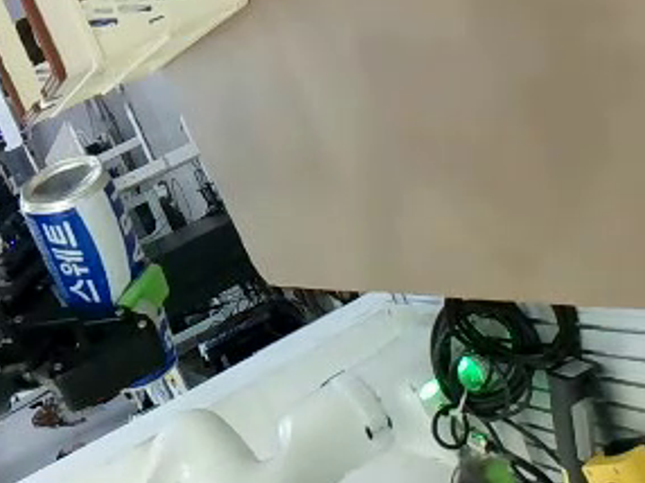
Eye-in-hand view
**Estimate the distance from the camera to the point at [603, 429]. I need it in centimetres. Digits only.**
79.6

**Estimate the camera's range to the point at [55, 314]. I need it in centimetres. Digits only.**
40.4

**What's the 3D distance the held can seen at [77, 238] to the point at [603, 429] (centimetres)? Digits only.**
60.7

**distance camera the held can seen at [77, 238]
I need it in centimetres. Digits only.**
39.5

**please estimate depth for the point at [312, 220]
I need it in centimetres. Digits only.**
87.0

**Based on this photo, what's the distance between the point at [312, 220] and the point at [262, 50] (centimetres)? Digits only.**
18.9

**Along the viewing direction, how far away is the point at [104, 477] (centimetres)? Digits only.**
171.4

